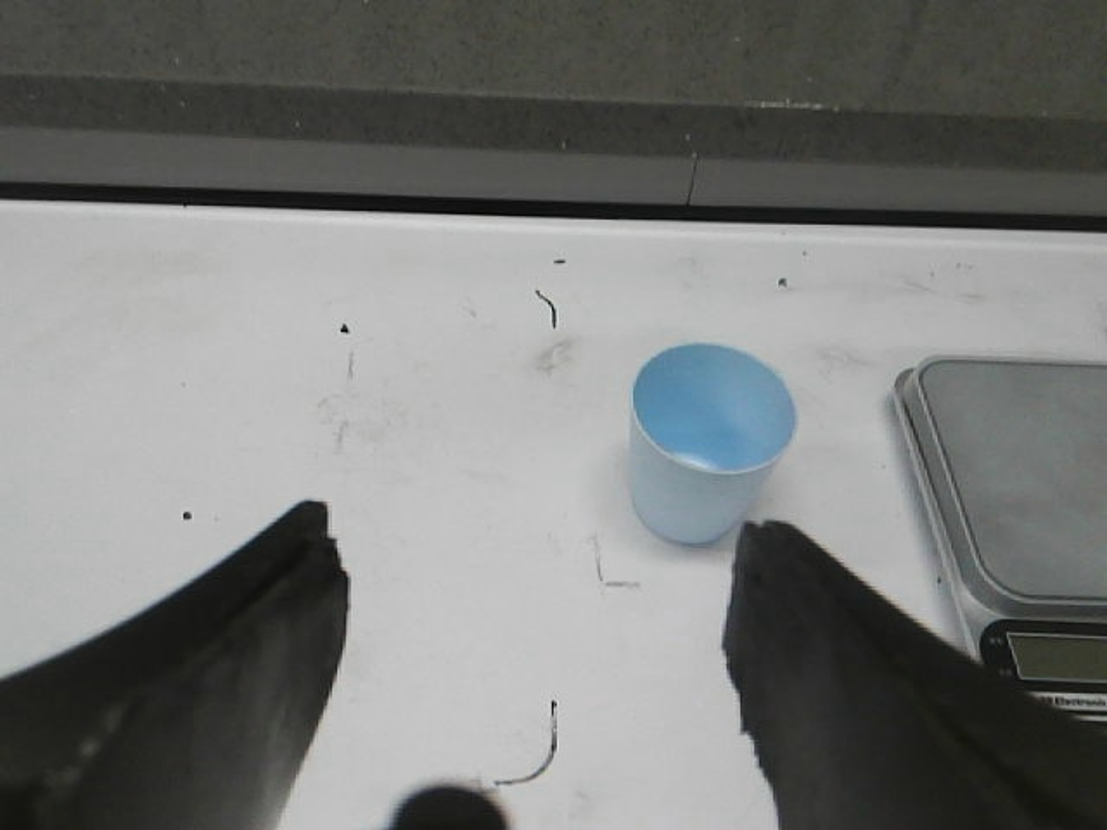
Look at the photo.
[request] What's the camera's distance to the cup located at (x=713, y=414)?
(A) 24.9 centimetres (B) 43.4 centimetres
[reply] (B)
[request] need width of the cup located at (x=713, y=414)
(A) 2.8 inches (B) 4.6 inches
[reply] (A)
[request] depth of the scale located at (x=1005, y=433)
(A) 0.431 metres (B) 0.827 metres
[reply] (A)
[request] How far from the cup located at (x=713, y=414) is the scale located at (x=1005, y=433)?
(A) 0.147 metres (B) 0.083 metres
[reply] (A)
